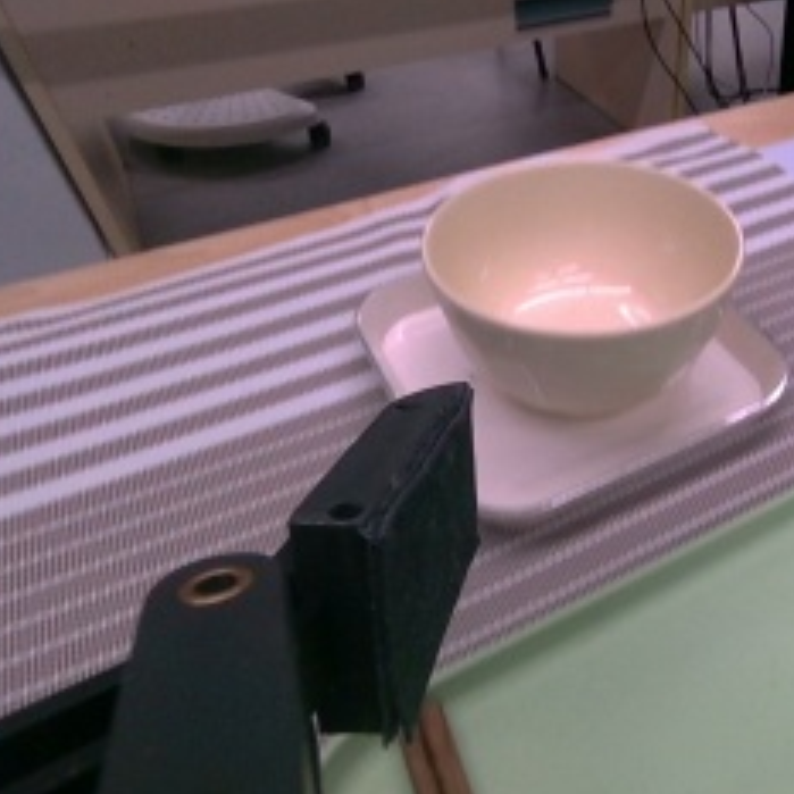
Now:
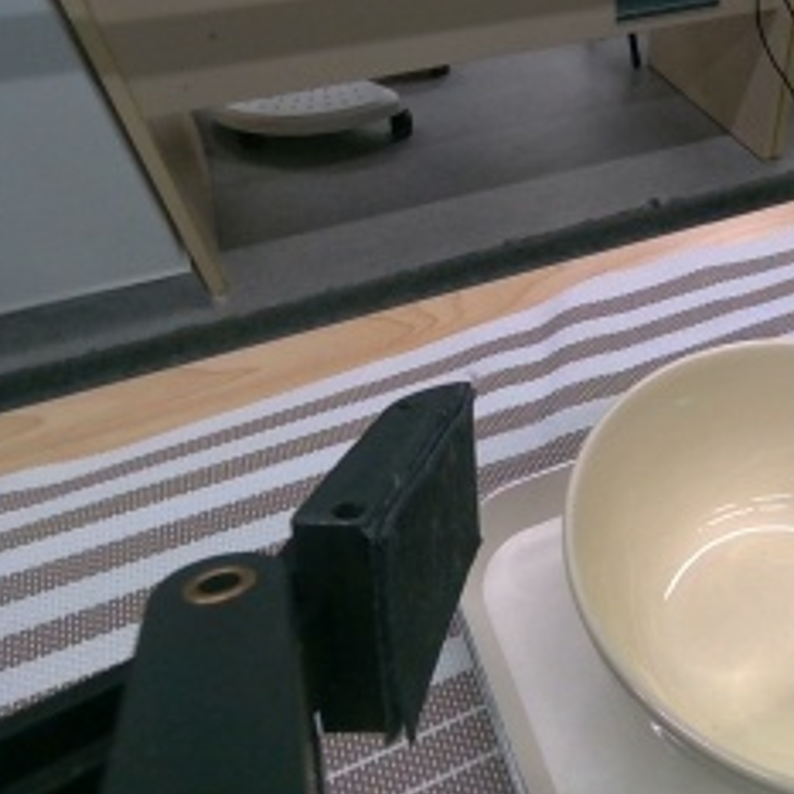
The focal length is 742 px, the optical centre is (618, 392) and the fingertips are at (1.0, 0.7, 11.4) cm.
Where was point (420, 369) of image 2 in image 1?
[336, 237]
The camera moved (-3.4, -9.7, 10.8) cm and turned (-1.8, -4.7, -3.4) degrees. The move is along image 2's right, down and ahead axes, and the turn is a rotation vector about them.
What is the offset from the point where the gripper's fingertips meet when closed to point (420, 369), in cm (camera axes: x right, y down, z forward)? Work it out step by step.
In image 1: (336, 237)
Lens distortion: small
Corrected for the turn = (336, 237) rotated by (1.8, 4.7, 3.4) degrees = (412, 203)
Disparity in y = 203 - 369 = -166 px
Pixels from centre = 203 - 392 = -189 px
Depth = (focal length * move down - pixels from centre * move ahead) / disparity = (742 * (-9.7) - (-189) * 10.8) / (-166) = (-7197.4 - (-2041.2)) / (-166) = -5156.2 / (-166) = 31.1 cm
Right of the camera = (x - centre x) * depth / focal length = (420 - 618) * 31.1 / 742 = -8.3 cm
Down from the camera = (y - centre y) * depth / focal length = (369 - 392) * 31.1 / 742 = -1.0 cm
Offset = (right, down, depth) - fingertips = (-8.3, -1.0, 31.1) - (1.0, 0.7, 11.4) = (-9.3, -1.7, 19.7) cm
Between the fingers? no
